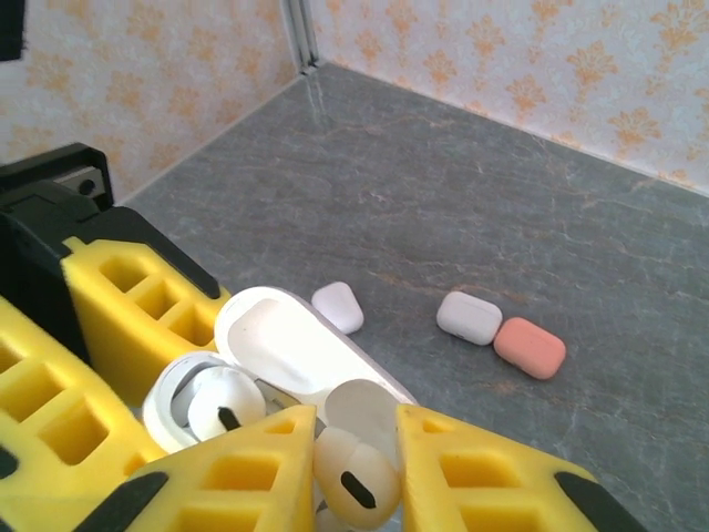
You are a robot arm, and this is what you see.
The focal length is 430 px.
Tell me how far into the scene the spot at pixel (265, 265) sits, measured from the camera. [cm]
51.4
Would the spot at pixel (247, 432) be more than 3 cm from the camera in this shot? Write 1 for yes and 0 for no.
1
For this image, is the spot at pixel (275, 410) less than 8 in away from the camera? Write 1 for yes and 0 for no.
1
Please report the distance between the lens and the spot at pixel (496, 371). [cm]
40.6
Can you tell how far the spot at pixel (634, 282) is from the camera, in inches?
17.5
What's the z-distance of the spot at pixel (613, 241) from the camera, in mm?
478
